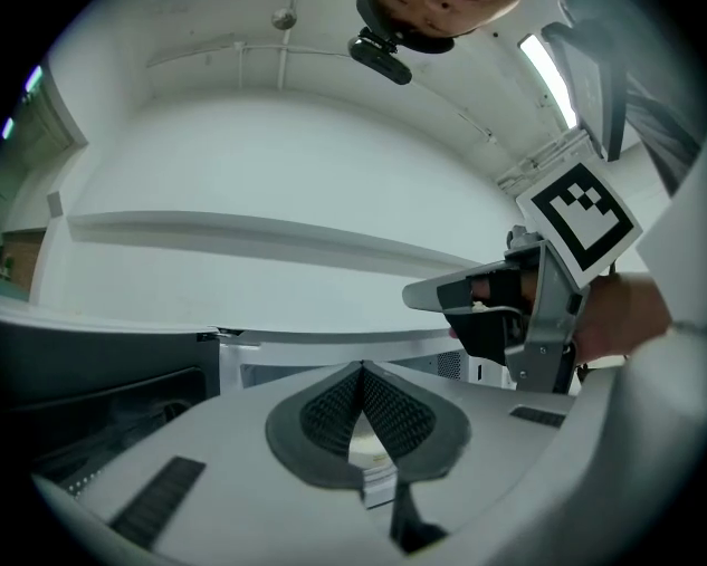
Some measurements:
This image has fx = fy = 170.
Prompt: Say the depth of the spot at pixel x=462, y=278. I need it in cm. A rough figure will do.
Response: ~11 centimeters

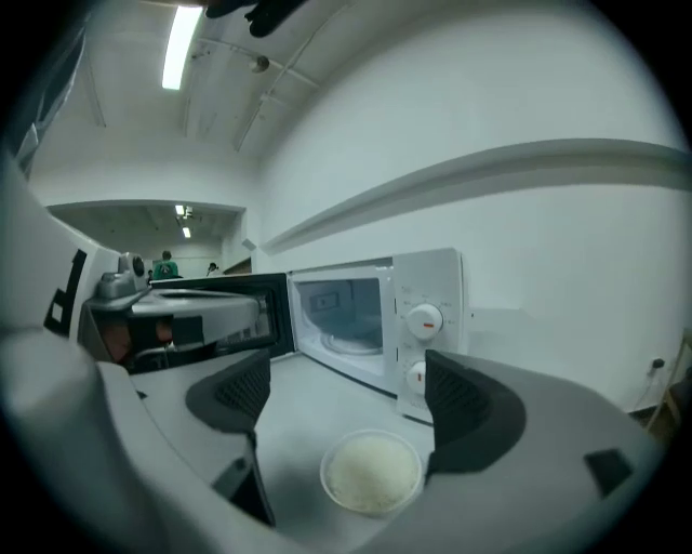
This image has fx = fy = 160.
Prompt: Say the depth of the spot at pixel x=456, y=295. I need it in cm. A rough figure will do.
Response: ~15 centimeters

